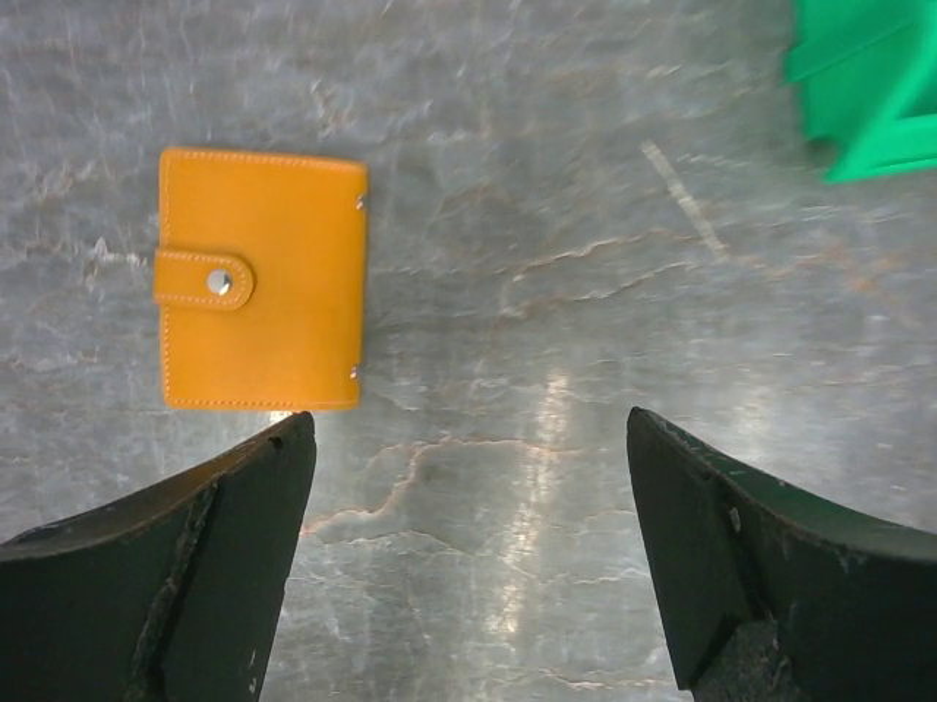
> Is the breadth of the card holder seen at (258, 278) smaller than 6 centimeters?
No
